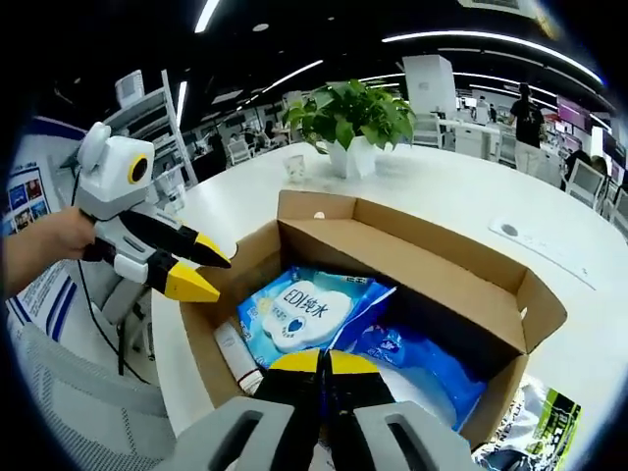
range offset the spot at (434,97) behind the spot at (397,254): 3179 mm.
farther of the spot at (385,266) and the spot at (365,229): The spot at (365,229).
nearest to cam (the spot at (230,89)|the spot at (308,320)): The spot at (308,320).
